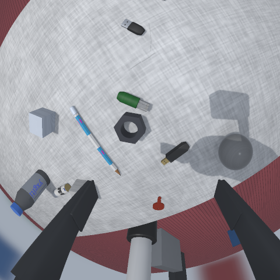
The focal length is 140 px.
Query: Say the depth of the key at (159, 204). In centimetres, please. Digits only.
Result: 26.9
Query: Say the depth of the nut at (128, 135). In centimetres, please. Digits only.
Result: 20.1
Query: Say the depth of the plug at (175, 153). In centimetres, please. Digits only.
Result: 20.3
Query: Say the depth of the cube at (42, 122). In centimetres, please. Digits only.
Result: 18.3
